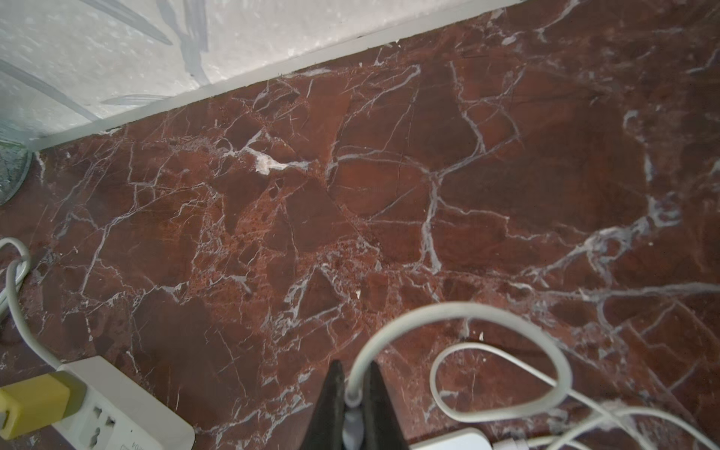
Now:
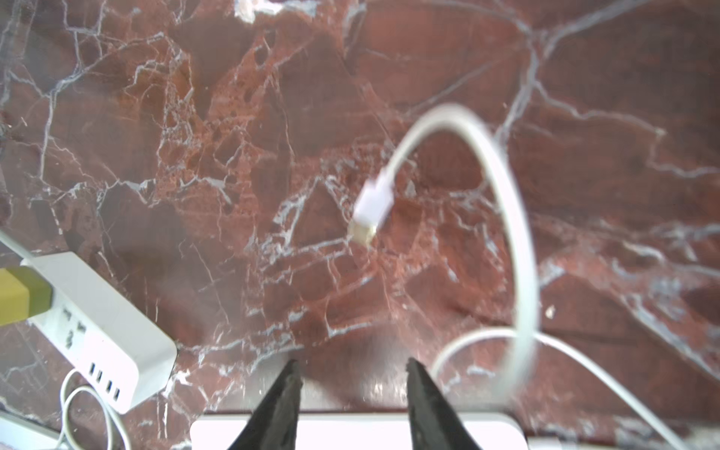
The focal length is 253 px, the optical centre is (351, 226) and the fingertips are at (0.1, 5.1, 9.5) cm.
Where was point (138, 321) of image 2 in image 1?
[161, 410]
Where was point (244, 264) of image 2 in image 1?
[260, 340]
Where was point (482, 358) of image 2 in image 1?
[447, 382]
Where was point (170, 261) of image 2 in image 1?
[194, 348]
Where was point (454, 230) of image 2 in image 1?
[410, 289]
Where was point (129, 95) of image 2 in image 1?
[173, 223]
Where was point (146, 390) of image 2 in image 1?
out of view
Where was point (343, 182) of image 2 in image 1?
[333, 266]
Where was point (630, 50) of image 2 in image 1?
[479, 179]
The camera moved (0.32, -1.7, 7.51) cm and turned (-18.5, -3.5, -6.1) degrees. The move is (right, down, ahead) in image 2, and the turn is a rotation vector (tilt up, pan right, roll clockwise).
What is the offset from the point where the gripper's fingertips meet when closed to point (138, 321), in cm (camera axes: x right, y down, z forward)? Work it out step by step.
Same point in image 1: (161, 410)
Lens distortion: small
Without the rotation = (161, 410) rotated by (18.5, 3.5, 6.1) degrees = (197, 286)
Disparity in x = 197 − 138 = 59 px
Pixels from centre = 197 − 351 = -154 px
Depth = (focal length × move right − pixels from centre × move ahead) / disparity = (253 × 0.32 − (-154) × 7.51) / 59 = (80.96 − (-1156.54)) / 59 = 1237.5 / 59 = 21.0 cm
Right of the camera ≈ -17.8 cm
Down from the camera ≈ 7.3 cm
From the fingertips = (right, down, depth) − fingertips = (-17.8, 7.3, 21.0) − (0.1, 5.1, 9.5) = (-17.9, 2.2, 11.5) cm
Between the fingers? no
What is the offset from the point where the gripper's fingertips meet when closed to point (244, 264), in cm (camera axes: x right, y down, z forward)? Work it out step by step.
Same point in image 1: (260, 340)
Lens distortion: small
Without the rotation = (260, 340) rotated by (18.5, 3.5, 6.1) degrees = (277, 242)
Disparity in x = 277 − 244 = 33 px
Pixels from centre = 277 − 351 = -74 px
Depth = (focal length × move right − pixels from centre × move ahead) / disparity = (253 × 0.32 − (-74) × 7.51) / 33 = (80.96 − (-555.74)) / 33 = 636.7 / 33 = 19.3 cm
Right of the camera ≈ -8.2 cm
Down from the camera ≈ 2.7 cm
From the fingertips = (right, down, depth) − fingertips = (-8.2, 2.7, 19.3) − (0.1, 5.1, 9.5) = (-8.3, -2.4, 9.8) cm
Between the fingers? no
